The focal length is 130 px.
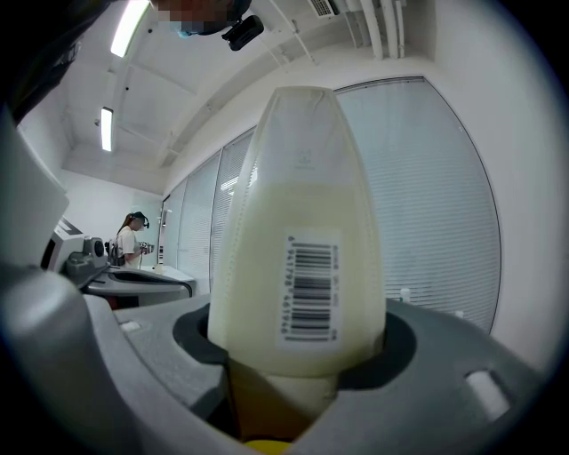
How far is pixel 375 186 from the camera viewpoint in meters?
0.64

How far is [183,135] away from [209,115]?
85.6 centimetres

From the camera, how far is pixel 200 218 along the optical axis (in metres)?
1.50

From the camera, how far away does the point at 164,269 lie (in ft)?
5.26

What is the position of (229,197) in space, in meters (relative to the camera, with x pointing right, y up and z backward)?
(-0.548, 0.253, -1.250)

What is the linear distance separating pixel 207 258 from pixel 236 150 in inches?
48.50

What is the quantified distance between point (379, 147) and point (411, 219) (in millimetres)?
453

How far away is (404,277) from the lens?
49.5 centimetres

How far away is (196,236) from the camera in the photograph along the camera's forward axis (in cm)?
148.4

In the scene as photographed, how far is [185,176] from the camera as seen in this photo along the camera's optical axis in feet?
6.95

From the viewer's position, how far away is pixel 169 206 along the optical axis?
243.7 centimetres

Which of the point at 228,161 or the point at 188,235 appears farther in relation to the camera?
the point at 188,235

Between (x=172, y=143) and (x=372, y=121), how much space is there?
3.86m

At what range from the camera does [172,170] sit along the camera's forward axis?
9.581 feet

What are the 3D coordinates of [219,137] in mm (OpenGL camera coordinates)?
(-982, 1273, -1666)

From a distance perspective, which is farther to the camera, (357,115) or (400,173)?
(357,115)

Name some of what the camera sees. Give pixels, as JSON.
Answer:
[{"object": "person", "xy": [132, 235]}]

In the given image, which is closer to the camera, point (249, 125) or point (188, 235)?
point (249, 125)
